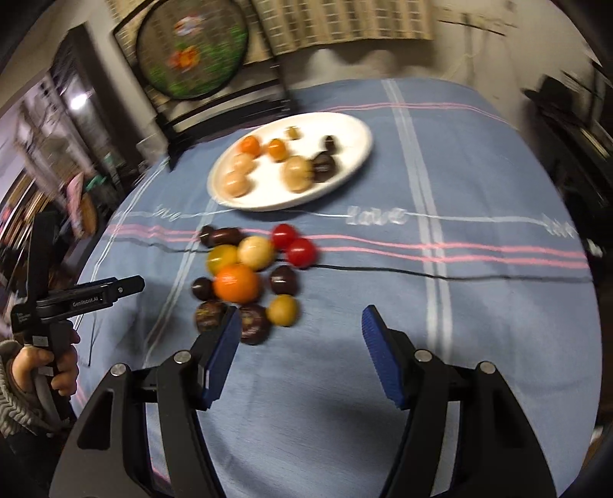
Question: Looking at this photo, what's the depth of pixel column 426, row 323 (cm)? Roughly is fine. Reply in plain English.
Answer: 17 cm.

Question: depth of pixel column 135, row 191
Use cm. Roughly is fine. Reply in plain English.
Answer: 50 cm, roughly.

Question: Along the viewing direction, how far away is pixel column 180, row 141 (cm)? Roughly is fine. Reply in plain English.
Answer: Roughly 53 cm from the viewpoint.

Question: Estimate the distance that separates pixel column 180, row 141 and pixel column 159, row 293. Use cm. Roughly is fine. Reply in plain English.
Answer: Around 45 cm, point to point.

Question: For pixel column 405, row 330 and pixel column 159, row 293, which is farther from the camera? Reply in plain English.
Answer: Pixel column 159, row 293, by depth.

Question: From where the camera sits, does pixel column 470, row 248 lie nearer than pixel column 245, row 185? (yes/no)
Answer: Yes

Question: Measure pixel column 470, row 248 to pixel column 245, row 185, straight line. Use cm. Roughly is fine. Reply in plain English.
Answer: Straight line: 30 cm.

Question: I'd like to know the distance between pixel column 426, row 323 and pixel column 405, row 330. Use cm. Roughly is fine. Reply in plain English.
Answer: I'd say 2 cm.

